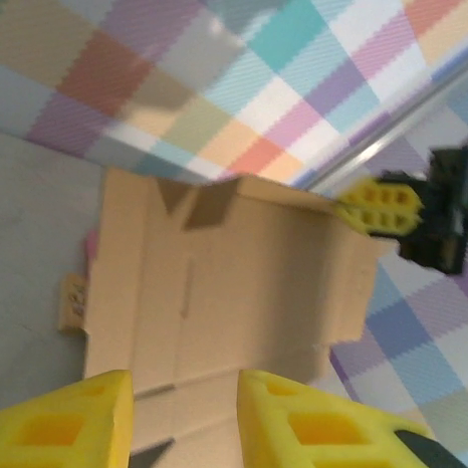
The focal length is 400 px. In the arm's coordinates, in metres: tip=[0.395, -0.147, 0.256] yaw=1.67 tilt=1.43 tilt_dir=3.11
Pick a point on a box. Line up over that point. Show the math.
Box: at (221, 278)
Going straight down, the gripper lands: below the image
Gap right in the image ≈ 0.097 m
Gap up in the image ≈ 0.166 m
Image right, in the arm's axes = (cos(yaw), sin(yaw)) = (cos(1.67), sin(1.67)) = (-0.099, 0.995)
Image up, in the arm's axes = (-sin(yaw), cos(yaw)) = (-0.995, -0.099)
Move = gap right * image right + gap up * image up = 0.097 * (-0.099, 0.995) + 0.166 * (-0.995, -0.099) = (-0.175, 0.080) m
New position = tip + move = (0.395, -0.147) + (-0.175, 0.080) = (0.220, -0.067) m
Distance to move = sqrt((-0.175)^2 + 0.080^2) = 0.192 m
Lined up before the move (within 0.02 m)? 0.192 >= 0.02, so no
